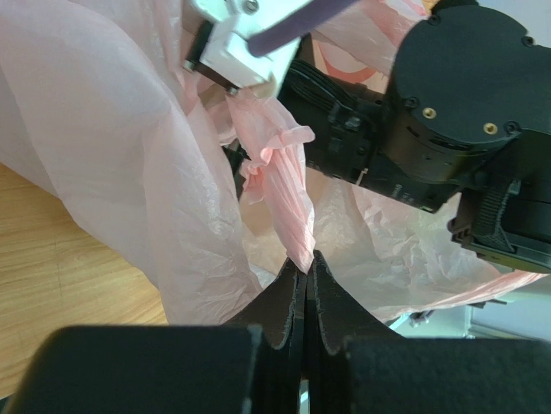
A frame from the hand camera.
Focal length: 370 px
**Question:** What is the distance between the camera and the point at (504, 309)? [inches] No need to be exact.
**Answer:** ~33 inches

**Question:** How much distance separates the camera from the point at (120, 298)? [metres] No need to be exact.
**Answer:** ~0.30 metres

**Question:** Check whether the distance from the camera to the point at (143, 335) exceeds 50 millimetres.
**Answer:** No

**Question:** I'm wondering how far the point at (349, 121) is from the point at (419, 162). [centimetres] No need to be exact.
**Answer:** ~5 centimetres

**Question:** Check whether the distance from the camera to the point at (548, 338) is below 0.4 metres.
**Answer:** No

